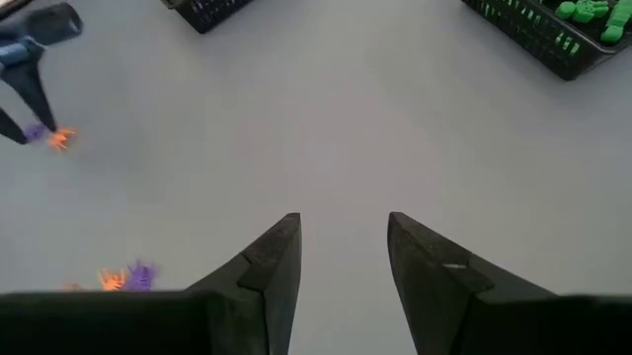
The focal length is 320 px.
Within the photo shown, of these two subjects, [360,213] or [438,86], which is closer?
[360,213]

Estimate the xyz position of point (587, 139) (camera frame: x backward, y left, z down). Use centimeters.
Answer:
(-22.3, -19.1, -2.7)

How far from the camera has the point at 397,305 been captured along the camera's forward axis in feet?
0.676

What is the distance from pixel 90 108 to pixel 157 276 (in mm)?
221

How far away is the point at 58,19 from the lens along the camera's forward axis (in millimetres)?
262

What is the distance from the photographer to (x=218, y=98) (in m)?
0.318

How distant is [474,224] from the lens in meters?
0.218

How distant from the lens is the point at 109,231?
0.277 meters

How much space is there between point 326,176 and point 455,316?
0.197 meters

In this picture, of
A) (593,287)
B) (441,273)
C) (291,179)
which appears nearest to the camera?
(441,273)

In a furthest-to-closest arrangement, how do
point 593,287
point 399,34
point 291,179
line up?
1. point 399,34
2. point 291,179
3. point 593,287

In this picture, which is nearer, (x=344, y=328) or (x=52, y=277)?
(x=344, y=328)

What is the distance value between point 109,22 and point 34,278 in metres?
0.316

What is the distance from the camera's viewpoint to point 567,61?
0.236 m

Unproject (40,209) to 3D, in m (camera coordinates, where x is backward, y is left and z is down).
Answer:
(-0.305, 0.261, 0.031)

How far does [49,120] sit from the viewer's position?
31.9 centimetres

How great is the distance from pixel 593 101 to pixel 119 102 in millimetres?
430

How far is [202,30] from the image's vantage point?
354mm

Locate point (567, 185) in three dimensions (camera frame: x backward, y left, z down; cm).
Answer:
(-21.3, -16.9, 0.6)

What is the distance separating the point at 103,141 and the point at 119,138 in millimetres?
19

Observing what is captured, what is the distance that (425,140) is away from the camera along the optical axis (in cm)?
25.5

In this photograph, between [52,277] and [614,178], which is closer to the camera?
[614,178]

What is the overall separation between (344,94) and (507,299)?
0.254 m
